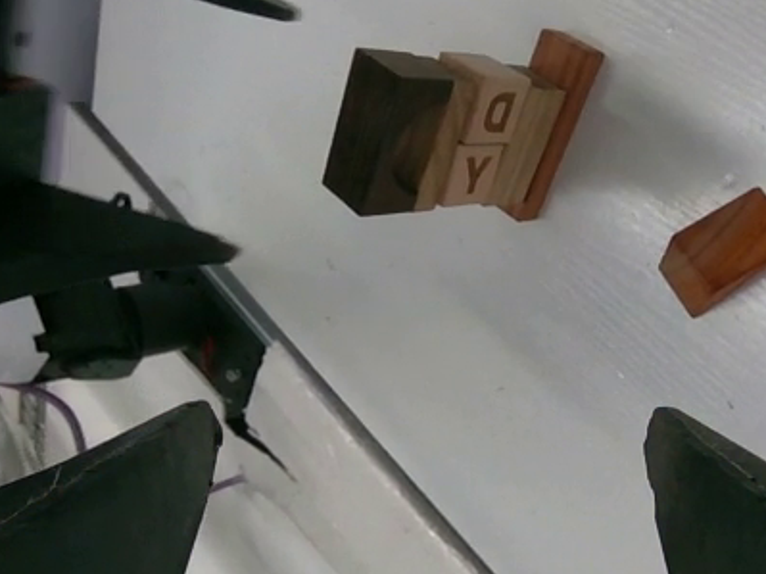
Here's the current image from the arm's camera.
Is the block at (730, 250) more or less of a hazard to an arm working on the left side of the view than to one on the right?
less
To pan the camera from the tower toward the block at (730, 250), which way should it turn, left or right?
right
